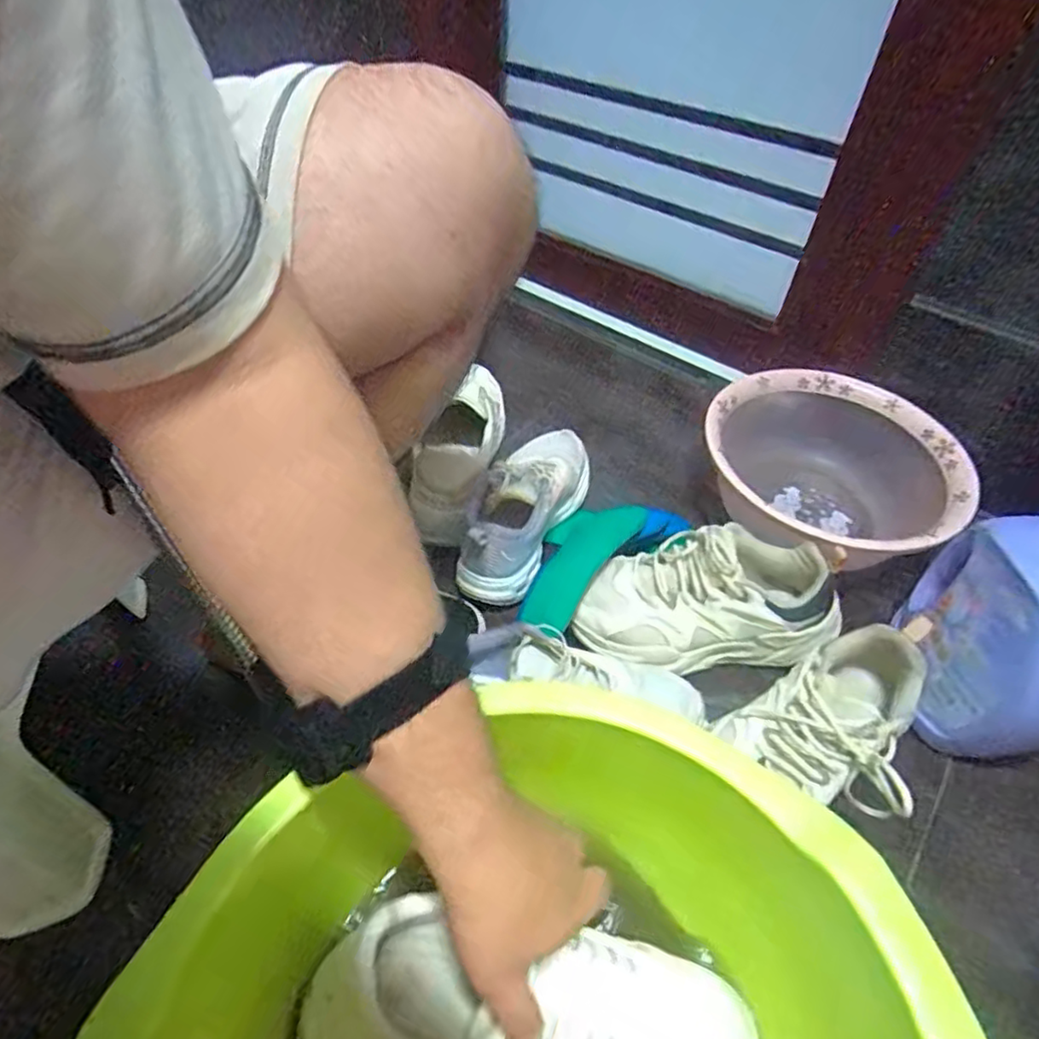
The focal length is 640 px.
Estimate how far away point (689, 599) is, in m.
0.58
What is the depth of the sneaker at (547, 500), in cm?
71.1
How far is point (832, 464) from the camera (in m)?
0.70
